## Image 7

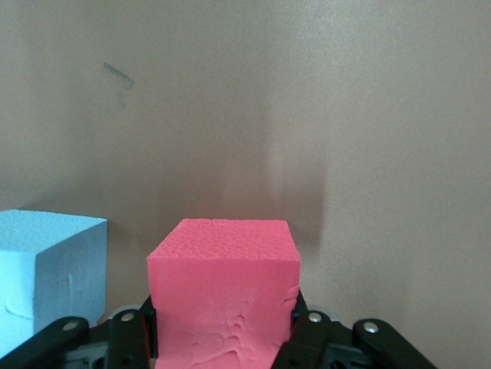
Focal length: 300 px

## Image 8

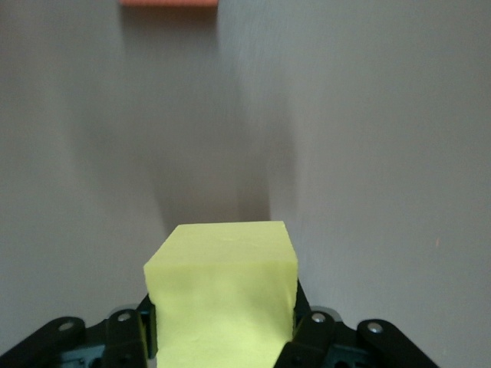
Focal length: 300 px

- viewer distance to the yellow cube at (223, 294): 4.7 inches
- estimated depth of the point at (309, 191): 8.0 inches
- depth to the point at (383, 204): 8.1 inches
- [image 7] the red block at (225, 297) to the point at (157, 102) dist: 4.4 inches
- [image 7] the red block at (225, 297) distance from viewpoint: 4.6 inches
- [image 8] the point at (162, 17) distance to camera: 7.3 inches
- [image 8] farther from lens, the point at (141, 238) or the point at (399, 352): The point at (141, 238)
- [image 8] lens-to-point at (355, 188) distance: 8.0 inches
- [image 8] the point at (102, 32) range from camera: 7.3 inches
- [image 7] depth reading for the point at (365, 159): 6.5 inches
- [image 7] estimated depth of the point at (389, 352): 3.7 inches
